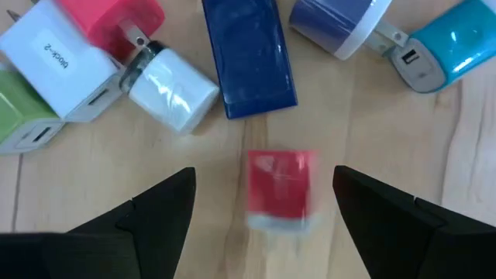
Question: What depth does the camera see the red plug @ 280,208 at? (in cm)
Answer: roughly 10.8 cm

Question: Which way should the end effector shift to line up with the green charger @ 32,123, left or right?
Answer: left

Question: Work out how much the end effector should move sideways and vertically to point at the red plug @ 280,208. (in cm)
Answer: right 0.4 cm, then down 1.1 cm

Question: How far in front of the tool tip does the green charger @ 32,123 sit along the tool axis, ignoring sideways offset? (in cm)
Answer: roughly 1.4 cm

